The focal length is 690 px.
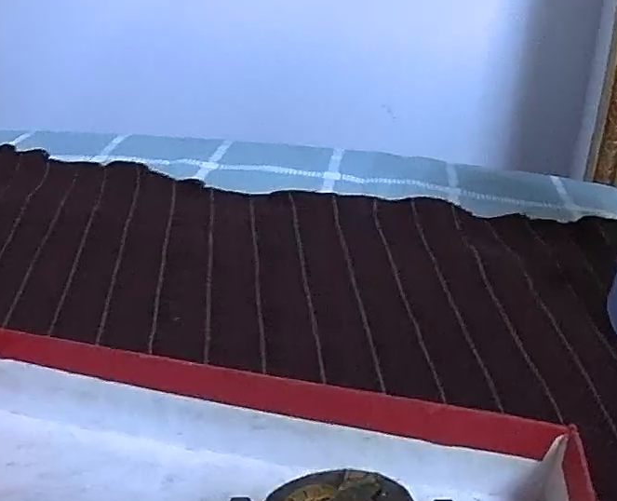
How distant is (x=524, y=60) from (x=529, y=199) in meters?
0.267

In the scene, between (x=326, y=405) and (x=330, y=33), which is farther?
(x=330, y=33)

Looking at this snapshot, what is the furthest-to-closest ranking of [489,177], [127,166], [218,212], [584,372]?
[489,177] > [127,166] > [218,212] > [584,372]

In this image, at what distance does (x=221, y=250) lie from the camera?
1.264 ft

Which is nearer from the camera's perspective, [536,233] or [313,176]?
[536,233]

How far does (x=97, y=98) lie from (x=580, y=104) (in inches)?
22.66

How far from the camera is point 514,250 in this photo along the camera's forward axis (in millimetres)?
408

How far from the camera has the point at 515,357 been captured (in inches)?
12.23

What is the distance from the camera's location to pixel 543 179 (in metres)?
0.554

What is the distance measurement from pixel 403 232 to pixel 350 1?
40.4 cm

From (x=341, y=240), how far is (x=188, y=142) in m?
0.217

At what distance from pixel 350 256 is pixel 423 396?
12.4 cm

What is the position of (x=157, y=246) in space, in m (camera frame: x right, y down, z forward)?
(-0.084, -0.003, 0.384)

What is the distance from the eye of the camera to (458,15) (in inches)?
27.69

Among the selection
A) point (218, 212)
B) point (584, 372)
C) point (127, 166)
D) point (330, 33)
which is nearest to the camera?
point (584, 372)

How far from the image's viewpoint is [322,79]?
77.1 cm

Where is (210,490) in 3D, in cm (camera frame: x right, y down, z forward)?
(-3.4, 8.0, 22.2)

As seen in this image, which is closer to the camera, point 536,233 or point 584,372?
point 584,372

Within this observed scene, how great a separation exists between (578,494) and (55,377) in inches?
7.26

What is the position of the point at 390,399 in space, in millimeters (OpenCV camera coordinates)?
(27, 48, 222)

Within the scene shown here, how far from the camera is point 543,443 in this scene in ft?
0.706

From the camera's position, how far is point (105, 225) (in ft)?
1.327

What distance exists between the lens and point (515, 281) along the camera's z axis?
374 mm
